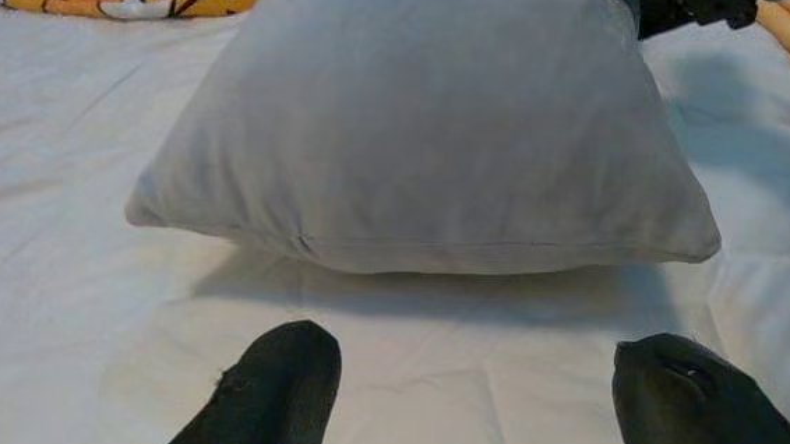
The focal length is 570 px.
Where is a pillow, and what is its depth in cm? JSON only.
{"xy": [434, 127], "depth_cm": 22.1}
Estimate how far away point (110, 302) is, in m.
0.34
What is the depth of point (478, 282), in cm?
29.4
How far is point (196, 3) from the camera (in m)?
0.60
